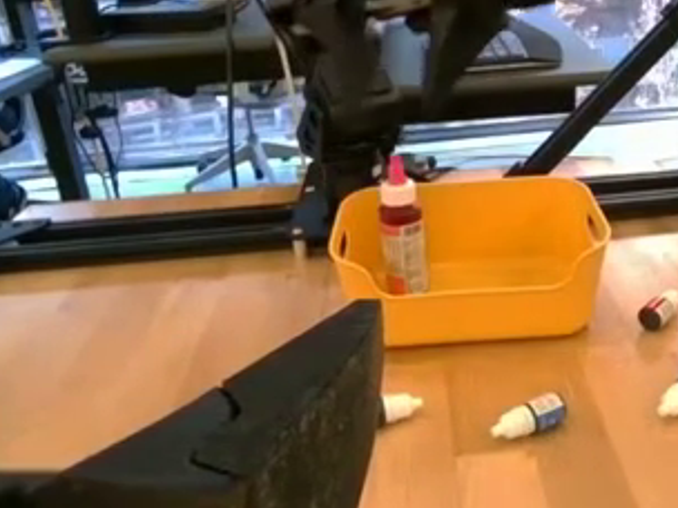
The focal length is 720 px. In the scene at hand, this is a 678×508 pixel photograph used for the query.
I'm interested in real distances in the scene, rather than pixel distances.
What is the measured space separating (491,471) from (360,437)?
0.35 m

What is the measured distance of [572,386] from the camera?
1.555 ft

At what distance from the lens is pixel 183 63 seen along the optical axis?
1.01 m

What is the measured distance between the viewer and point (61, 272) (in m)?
0.72

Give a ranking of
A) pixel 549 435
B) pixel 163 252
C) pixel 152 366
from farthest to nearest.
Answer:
pixel 163 252, pixel 152 366, pixel 549 435

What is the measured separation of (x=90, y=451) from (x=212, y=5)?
0.78 meters

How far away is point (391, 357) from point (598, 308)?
0.559 ft

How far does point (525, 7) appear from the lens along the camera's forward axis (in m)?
0.41

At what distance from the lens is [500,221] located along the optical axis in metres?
0.61

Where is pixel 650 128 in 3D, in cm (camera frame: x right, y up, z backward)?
(126.2, 51.0, -275.2)

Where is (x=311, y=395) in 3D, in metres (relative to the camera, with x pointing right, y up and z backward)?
(-0.002, -0.014, -0.076)

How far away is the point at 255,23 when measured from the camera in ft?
3.41

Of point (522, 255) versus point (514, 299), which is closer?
point (514, 299)

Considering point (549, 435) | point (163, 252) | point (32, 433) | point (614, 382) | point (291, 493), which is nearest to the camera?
point (291, 493)

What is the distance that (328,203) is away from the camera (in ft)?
2.34

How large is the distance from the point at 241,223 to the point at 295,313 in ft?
0.57

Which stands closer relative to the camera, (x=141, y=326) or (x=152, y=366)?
(x=152, y=366)

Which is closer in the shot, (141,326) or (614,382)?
(614,382)

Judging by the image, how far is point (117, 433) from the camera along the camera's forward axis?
1.647 feet

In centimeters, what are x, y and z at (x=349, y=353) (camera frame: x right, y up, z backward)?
(0.2, -1.2, -8.7)

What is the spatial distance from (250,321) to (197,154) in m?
2.81

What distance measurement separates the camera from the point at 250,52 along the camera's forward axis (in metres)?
0.98

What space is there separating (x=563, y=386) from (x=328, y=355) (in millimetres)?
425
